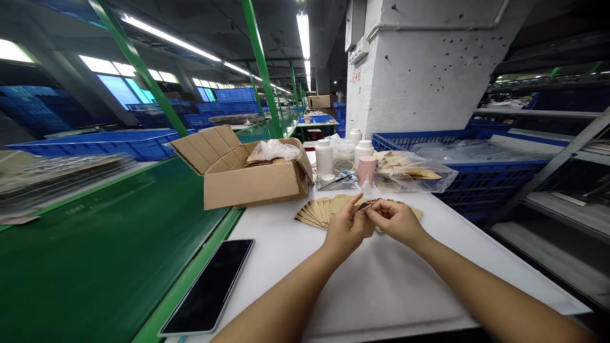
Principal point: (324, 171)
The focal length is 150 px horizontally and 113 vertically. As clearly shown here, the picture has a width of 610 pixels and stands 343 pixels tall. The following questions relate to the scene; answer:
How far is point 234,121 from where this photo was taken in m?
2.26

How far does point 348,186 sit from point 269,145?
339mm

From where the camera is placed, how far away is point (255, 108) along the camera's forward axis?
8.565ft

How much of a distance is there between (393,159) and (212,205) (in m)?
0.59

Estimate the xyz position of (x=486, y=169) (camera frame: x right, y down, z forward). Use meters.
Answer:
(0.606, -0.009, 0.572)

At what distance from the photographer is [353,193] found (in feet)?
1.67

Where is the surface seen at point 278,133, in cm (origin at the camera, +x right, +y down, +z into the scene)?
(-32.6, -34.7, 107.9)

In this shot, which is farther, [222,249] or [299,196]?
[299,196]

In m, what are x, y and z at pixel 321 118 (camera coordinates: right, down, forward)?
(-0.055, -1.061, 2.328)

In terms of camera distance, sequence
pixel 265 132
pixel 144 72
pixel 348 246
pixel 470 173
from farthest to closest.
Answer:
pixel 265 132 → pixel 144 72 → pixel 470 173 → pixel 348 246

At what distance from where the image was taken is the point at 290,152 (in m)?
0.56

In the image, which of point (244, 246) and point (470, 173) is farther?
point (470, 173)

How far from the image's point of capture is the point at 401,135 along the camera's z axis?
1.08 meters

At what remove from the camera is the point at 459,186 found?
635 millimetres

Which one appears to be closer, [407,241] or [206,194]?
[407,241]

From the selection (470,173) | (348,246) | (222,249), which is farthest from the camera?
(470,173)

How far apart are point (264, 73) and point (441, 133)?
127.6 cm

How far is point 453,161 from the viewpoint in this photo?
0.74 metres

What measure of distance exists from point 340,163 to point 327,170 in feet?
0.29

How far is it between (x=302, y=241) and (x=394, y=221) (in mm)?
212

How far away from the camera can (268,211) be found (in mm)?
443

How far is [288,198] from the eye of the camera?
0.47 meters

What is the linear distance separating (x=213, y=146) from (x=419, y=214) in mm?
662
